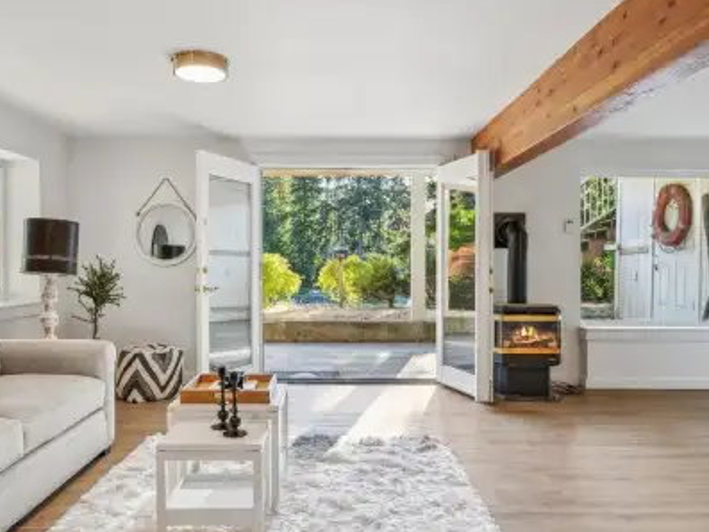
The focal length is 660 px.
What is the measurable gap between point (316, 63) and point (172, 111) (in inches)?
67.5

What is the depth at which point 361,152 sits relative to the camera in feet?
19.9

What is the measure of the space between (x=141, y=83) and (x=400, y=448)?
2817 mm

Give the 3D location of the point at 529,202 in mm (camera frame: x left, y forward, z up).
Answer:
(-1594, 6068, 575)

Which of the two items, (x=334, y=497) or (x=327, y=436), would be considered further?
(x=327, y=436)

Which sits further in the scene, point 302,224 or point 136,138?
point 302,224

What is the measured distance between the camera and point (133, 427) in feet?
14.3

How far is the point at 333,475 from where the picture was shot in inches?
130

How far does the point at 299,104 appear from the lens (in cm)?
474

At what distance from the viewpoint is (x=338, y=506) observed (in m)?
2.88

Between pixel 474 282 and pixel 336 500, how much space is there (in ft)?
9.75

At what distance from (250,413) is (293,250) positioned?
9.33 meters

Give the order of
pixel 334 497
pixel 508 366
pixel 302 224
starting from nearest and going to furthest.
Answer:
pixel 334 497 → pixel 508 366 → pixel 302 224

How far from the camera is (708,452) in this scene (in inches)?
154

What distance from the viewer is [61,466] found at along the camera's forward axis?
3078mm

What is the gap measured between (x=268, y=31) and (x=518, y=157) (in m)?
2.22

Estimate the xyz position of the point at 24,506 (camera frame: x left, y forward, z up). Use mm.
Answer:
(1390, 2706, -1010)

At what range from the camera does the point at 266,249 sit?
1212 centimetres

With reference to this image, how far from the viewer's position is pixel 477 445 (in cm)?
403

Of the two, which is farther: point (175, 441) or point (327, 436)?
point (327, 436)

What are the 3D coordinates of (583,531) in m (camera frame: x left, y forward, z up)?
(-0.95, 2.75, -1.11)

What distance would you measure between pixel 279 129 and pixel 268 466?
3.47 metres

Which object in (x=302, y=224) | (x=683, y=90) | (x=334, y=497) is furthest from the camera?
(x=302, y=224)
